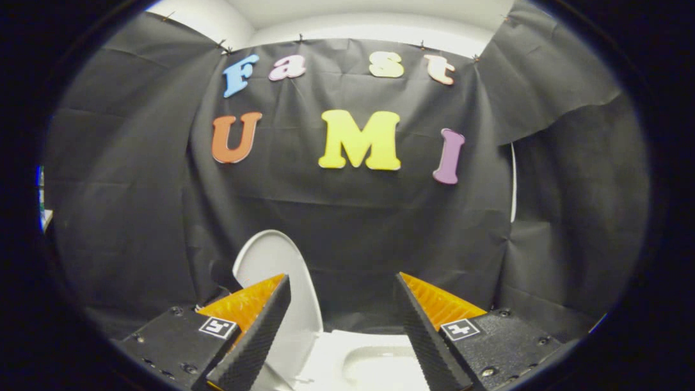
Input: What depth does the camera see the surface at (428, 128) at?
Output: I'd estimate 97.7 cm.
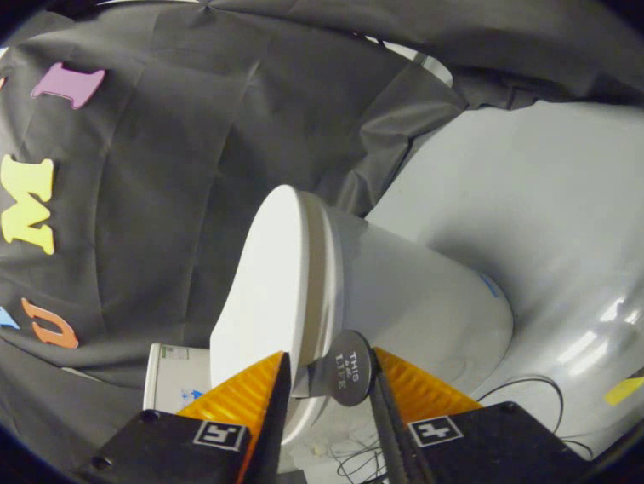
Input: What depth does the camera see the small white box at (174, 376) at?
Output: I'd estimate 46.0 cm.
